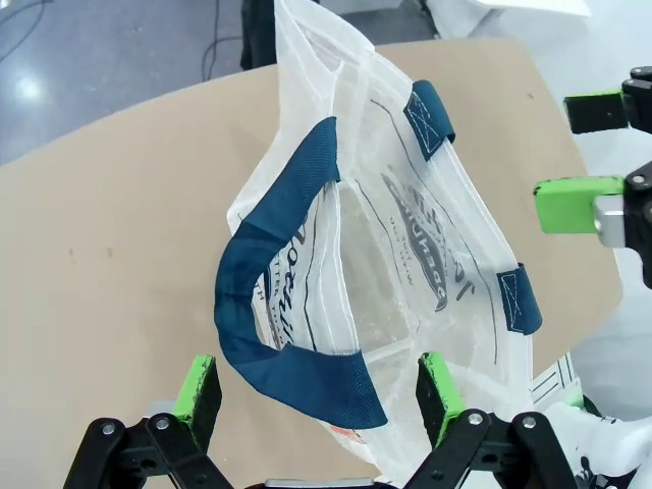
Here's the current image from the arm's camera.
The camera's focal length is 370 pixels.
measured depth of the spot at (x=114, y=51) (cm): 131.0
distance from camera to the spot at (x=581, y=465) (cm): 51.7
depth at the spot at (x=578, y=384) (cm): 73.5
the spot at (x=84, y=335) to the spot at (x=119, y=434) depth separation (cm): 29.4
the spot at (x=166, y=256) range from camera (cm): 42.2
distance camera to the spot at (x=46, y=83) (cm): 121.3
